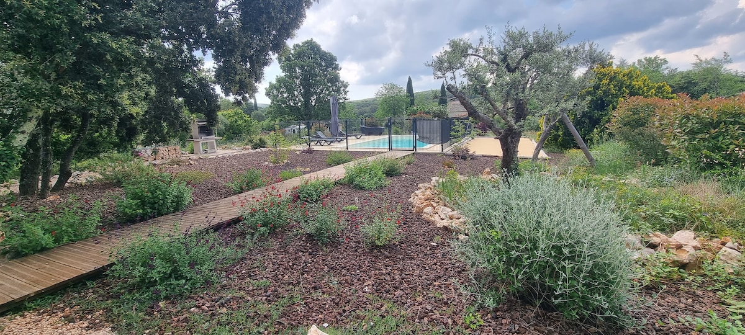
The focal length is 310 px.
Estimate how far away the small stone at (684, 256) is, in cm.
256.2
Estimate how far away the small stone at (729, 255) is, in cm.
253.1
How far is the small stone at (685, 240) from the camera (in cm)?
284.4
